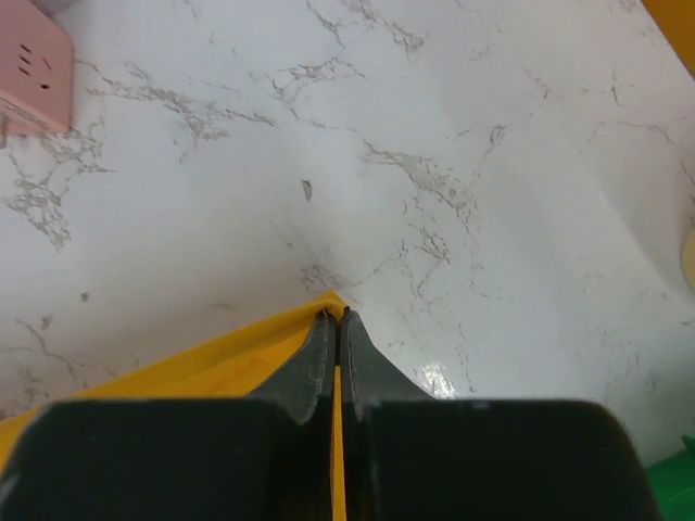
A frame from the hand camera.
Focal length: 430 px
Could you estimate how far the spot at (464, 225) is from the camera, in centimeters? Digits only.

23.5

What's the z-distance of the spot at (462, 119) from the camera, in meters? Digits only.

0.241

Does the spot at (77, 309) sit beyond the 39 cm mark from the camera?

No.

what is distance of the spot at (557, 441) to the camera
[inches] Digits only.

1.2

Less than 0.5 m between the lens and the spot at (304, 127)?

Yes.

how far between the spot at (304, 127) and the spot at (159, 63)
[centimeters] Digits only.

9.9

